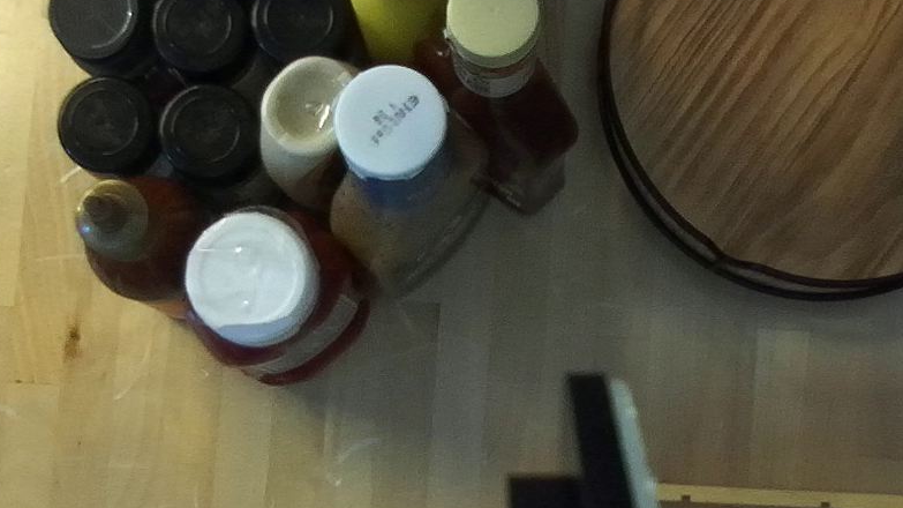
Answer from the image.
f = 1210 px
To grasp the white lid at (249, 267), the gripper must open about 55mm.
